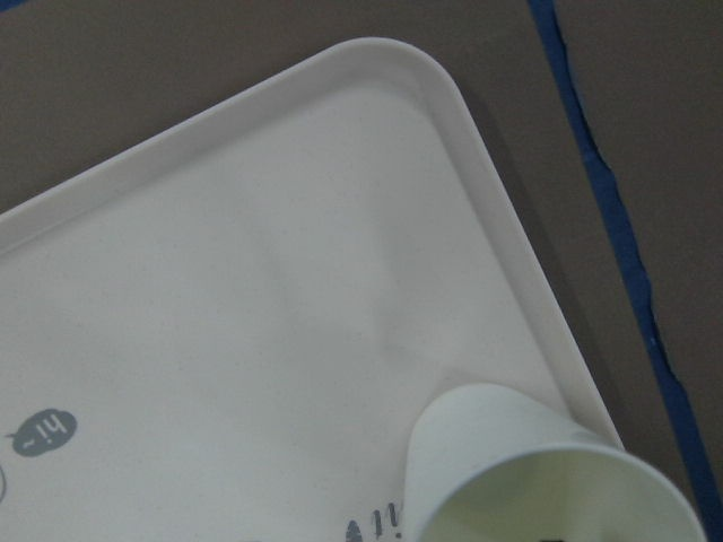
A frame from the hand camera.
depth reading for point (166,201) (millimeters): 203
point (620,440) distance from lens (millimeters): 211
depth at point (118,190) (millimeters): 201
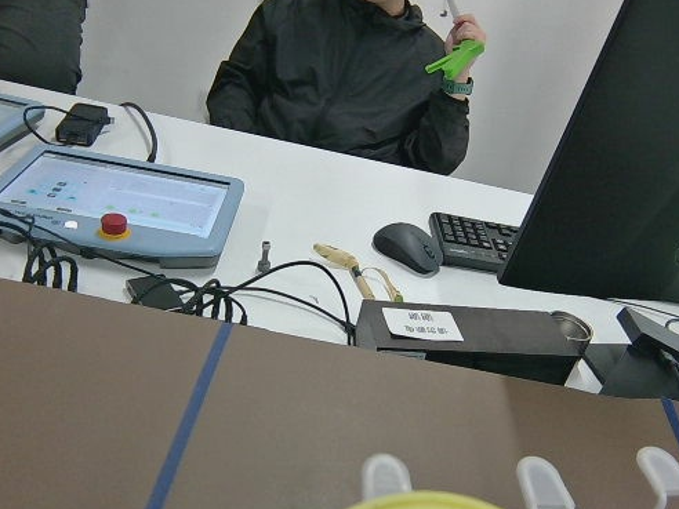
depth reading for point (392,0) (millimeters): 1462
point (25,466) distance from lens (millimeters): 398
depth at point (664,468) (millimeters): 276
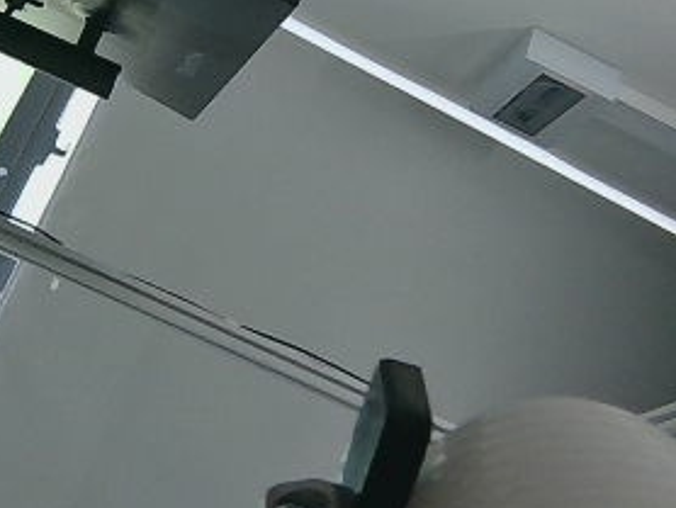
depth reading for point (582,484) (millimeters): 197
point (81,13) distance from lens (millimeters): 1174
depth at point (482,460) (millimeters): 217
